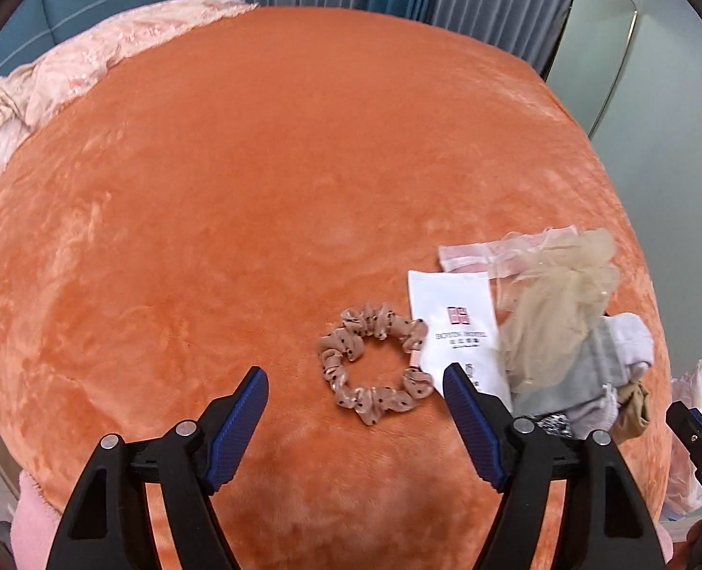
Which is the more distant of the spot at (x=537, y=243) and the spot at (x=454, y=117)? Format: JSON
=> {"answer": "spot at (x=454, y=117)"}
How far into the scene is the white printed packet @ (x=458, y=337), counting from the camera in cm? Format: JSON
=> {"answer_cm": 19.1}
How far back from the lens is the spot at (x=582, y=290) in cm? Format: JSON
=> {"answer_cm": 14.1}
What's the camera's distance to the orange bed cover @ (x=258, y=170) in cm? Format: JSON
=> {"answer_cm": 26.8}
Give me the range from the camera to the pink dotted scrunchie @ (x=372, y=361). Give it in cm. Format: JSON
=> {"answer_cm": 18.7}
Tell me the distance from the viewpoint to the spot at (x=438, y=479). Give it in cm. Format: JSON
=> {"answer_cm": 14.9}
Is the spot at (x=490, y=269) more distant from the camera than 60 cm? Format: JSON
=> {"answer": false}
